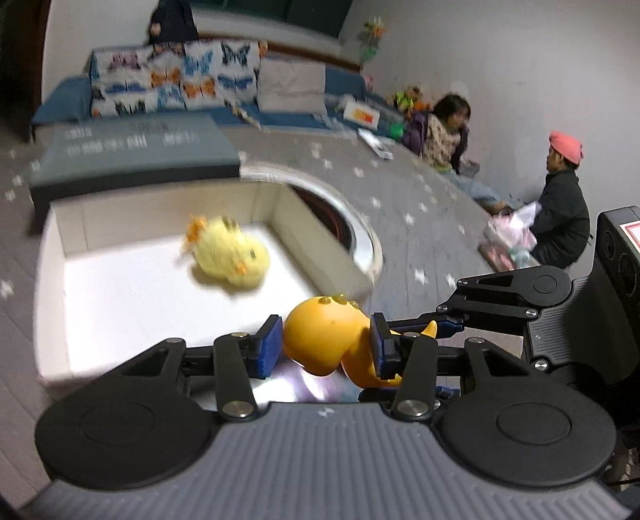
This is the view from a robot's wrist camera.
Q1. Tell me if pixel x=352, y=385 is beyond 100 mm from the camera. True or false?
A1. true

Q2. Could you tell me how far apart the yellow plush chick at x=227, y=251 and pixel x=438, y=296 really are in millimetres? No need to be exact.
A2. 281

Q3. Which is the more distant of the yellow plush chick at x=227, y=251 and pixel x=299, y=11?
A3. pixel x=299, y=11

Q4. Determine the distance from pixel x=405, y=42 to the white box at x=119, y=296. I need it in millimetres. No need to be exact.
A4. 2878

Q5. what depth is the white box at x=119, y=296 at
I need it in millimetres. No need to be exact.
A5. 230

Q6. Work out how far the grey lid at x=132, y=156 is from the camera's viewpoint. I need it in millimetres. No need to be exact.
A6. 291

